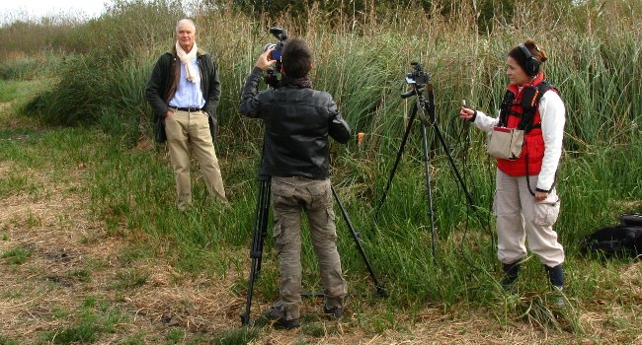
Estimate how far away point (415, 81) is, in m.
4.910
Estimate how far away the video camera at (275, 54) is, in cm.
446.5
